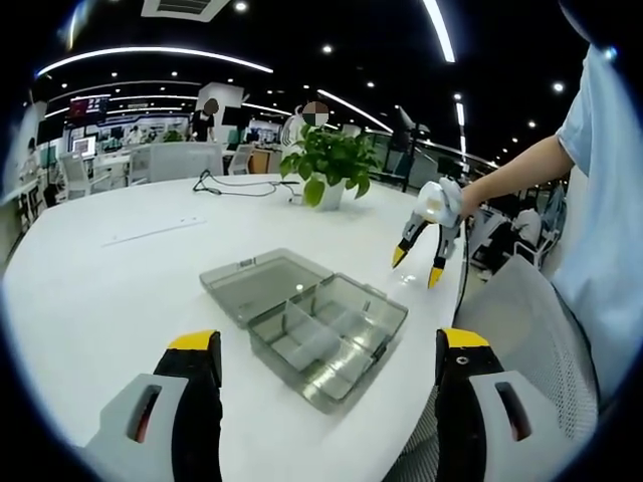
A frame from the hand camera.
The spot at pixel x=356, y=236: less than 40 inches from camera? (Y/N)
Y
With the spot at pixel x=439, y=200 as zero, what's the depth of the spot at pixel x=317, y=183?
around 15.2 inches
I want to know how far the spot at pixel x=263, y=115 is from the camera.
around 190.5 inches
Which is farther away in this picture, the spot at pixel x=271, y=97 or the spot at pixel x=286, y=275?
the spot at pixel x=271, y=97
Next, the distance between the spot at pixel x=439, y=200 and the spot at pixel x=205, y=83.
around 244.9 inches
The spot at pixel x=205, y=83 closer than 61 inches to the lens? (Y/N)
N
